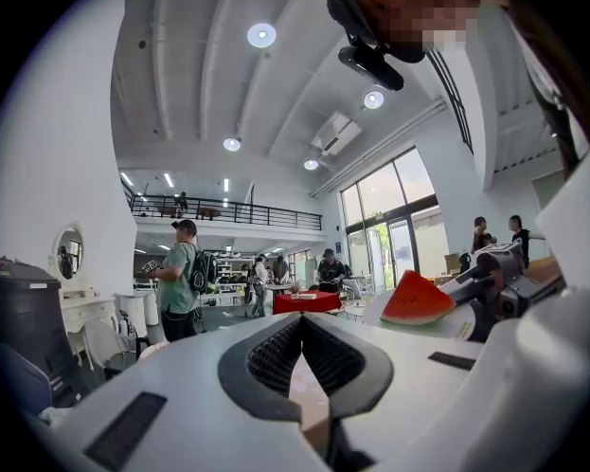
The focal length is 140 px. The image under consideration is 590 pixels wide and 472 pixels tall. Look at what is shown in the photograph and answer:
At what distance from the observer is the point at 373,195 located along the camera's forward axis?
15.183ft

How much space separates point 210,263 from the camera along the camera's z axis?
1.335m

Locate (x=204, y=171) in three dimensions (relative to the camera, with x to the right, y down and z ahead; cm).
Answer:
(-351.2, -252.5, 482.3)

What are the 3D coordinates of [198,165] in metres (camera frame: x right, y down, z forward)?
(-3.733, -2.747, 4.705)

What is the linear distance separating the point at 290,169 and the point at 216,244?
4.599m

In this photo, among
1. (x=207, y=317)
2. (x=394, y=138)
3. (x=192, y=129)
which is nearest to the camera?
(x=207, y=317)

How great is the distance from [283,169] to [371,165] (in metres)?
3.703

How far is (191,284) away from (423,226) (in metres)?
4.995

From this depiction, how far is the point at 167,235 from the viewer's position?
3892 millimetres

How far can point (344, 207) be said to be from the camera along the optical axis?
5.765 m

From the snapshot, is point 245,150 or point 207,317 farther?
point 245,150

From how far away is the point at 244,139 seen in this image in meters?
4.874

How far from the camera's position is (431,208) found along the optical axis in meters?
2.960

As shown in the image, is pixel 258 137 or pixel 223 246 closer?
pixel 258 137

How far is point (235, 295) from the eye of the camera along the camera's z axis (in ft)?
14.653

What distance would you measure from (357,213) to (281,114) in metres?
4.485

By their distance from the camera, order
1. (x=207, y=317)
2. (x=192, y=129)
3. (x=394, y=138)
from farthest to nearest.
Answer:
(x=192, y=129) > (x=394, y=138) > (x=207, y=317)

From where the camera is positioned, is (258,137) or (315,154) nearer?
(258,137)

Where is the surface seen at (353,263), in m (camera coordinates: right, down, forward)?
(2.235, 1.025, 5.171)

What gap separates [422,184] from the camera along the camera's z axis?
3.126 meters

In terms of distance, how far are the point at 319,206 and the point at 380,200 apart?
2.939 metres

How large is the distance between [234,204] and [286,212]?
83.21 inches

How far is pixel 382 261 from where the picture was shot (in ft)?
14.360
